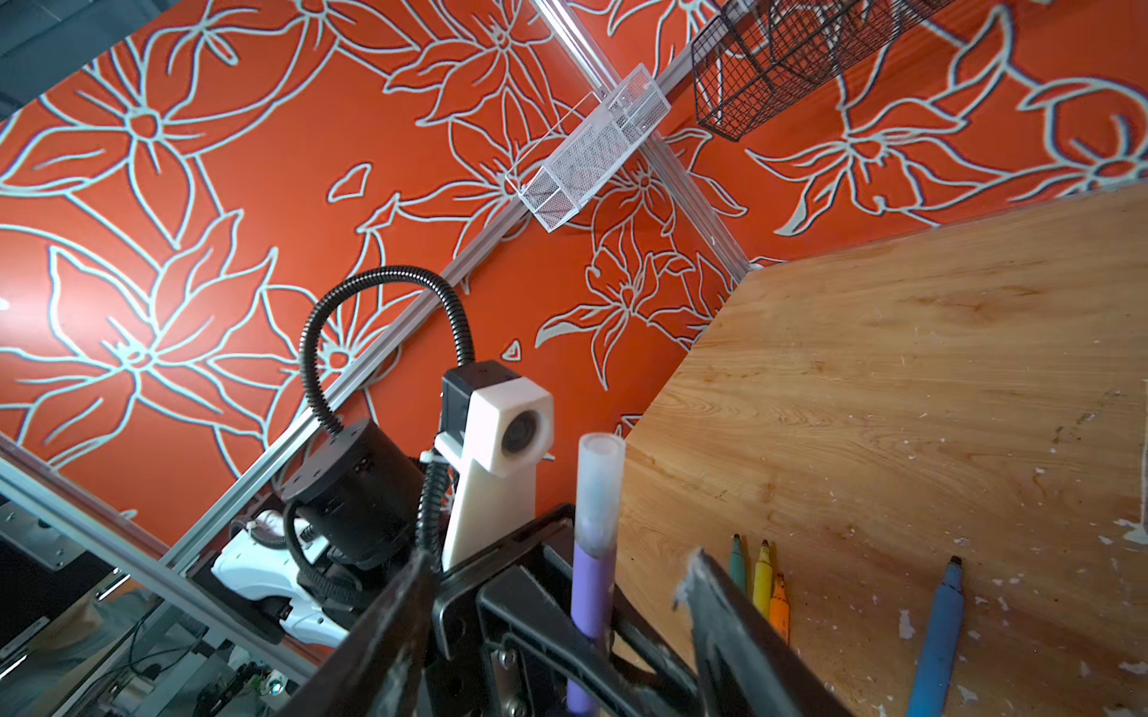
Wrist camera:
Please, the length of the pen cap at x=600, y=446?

4.0 centimetres

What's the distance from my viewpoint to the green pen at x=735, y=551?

42.2 centimetres

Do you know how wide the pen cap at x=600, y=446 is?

1.4 centimetres

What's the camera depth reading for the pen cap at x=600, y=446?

12.3 centimetres

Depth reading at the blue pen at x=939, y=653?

26.5 centimetres

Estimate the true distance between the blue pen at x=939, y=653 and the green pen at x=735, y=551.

17.1 centimetres

